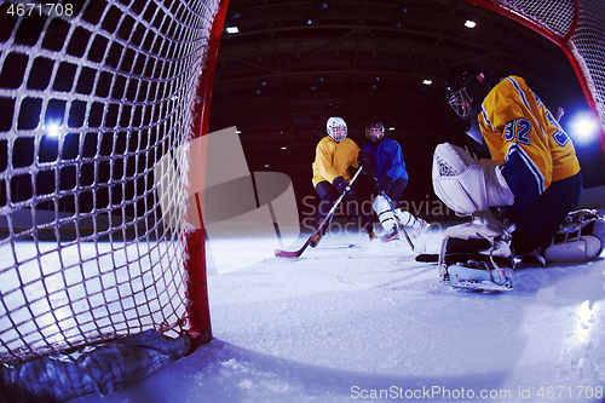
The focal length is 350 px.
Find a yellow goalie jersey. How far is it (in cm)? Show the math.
Location: (525, 140)
Endpoints: (499, 82), (547, 188)
Size in pixels = sqrt((547 - 499)**2 + (188 - 82)**2) = 116 px
Real size ~ 51.5 cm
Depth = focal length * real size / size in pixels = 350 * 51.5 / 116 = 155.4 cm
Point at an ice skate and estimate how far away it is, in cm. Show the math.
Location: (477, 258)
Endpoints: (442, 243), (513, 275)
Size in pixels = sqrt((513 - 442)**2 + (275 - 243)**2) = 78 px
Real size ~ 34.2 cm
Depth = focal length * real size / size in pixels = 350 * 34.2 / 78 = 153.5 cm
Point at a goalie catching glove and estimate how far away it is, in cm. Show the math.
Location: (468, 180)
Endpoints: (433, 160), (511, 205)
Size in pixels = sqrt((511 - 433)**2 + (205 - 160)**2) = 90 px
Real size ~ 39.4 cm
Depth = focal length * real size / size in pixels = 350 * 39.4 / 90 = 153.2 cm
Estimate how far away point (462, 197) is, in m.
1.571
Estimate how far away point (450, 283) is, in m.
1.545
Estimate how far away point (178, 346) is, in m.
1.030
